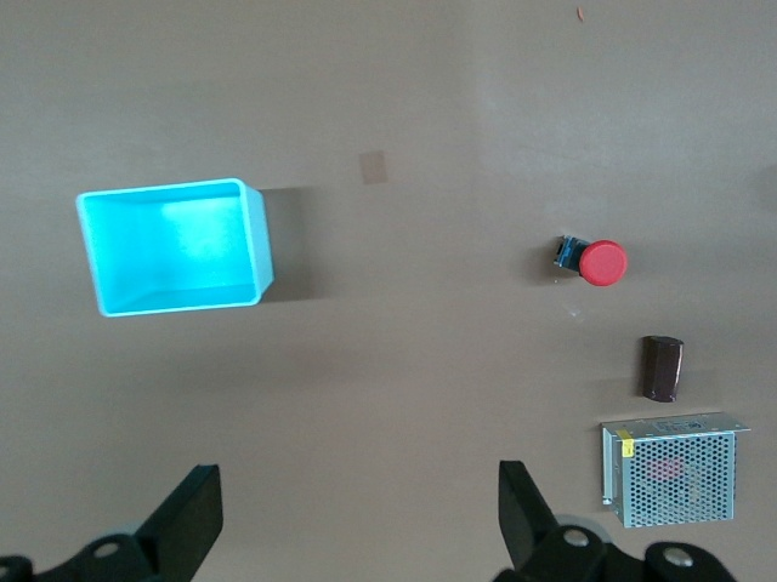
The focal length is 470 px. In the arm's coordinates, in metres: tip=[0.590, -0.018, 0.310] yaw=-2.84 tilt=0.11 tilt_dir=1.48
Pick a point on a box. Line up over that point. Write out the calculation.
Box: pixel (176, 247)
Where the gripper would land: (395, 298)
Gap right in the picture ≈ -0.218 m
Gap up in the picture ≈ 0.054 m
Picture right, in the arm's axes = (cos(yaw), sin(yaw)) = (cos(-2.84), sin(-2.84)) = (-0.955, -0.297)
Picture up, in the arm's axes = (-sin(yaw), cos(yaw)) = (0.297, -0.955)
Move = gap right × picture right + gap up × picture up = -0.218 × (-0.955, -0.297) + 0.054 × (0.297, -0.955) = (0.224, 0.013) m
Target = tip + move = (0.590, -0.018) + (0.224, 0.013) = (0.814, -0.005) m
Distance to move = √(0.224² + 0.013²) = 0.224 m
Lined up to begin with (within 0.02 m)? 0.224 ≥ 0.02, so no
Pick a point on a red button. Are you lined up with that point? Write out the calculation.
Red button: pixel (602, 261)
Where the gripper would land: (395, 298)
Gap right in the picture ≈ 0.174 m
Gap up in the picture ≈ 0.043 m
Picture right, in the arm's axes = (cos(yaw), sin(yaw)) = (cos(-2.84), sin(-2.84)) = (-0.955, -0.297)
Picture up, in the arm's axes = (-sin(yaw), cos(yaw)) = (0.297, -0.955)
Move = gap right × picture right + gap up × picture up = 0.174 × (-0.955, -0.297) + 0.043 × (0.297, -0.955) = (-0.153, -0.093) m
Target = tip + move = (0.590, -0.018) + (-0.153, -0.093) = (0.437, -0.111) m
Distance to move = √((-0.153)² + (-0.093)²) = 0.179 m
Lined up (within 0.02 m)? 0.179 ≥ 0.02, so no
